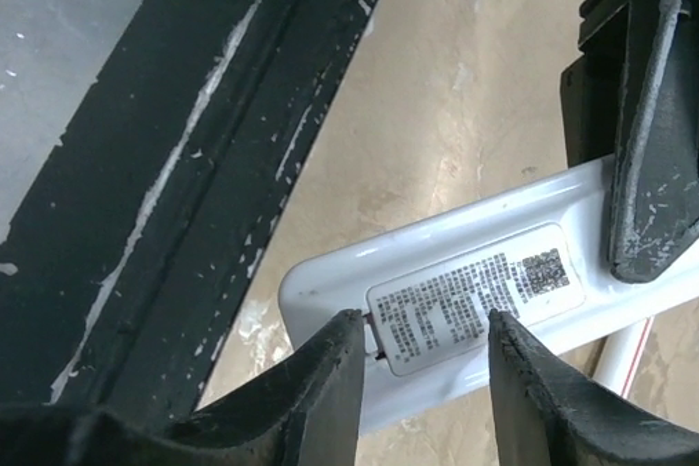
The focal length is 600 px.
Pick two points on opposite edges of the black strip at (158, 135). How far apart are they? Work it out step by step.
True size ≈ 10.8 cm
Opposite edges: (88, 94), (281, 208)
Apparent size = √((281 − 88)² + (208 − 94)²) = 224 px
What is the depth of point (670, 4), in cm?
15.3
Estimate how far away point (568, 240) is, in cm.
16.3
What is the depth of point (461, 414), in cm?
36.9
